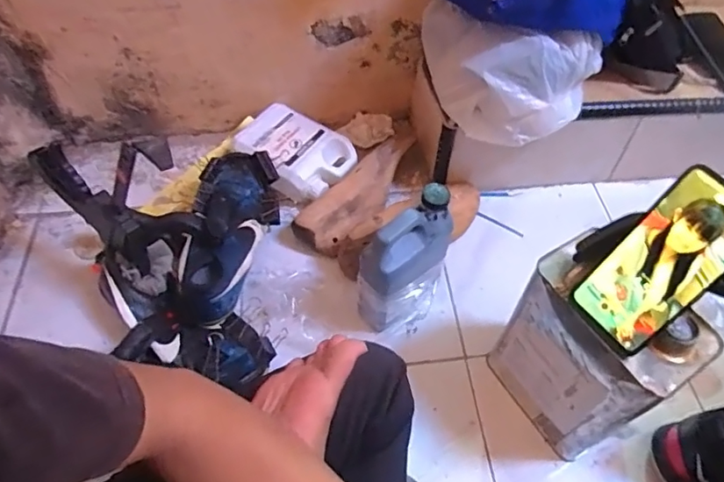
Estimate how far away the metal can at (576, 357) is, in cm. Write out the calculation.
Edges: (544, 440), (698, 314)
Real span ~ 22.4 cm
Span in pixels = sqrt((698 - 544)**2 + (440 - 314)**2) = 199 px
Focal length ~ 520 px
Distance from the camera = focal length * real span / span in pixels = 520 * 22.4 / 199 = 58.5 cm
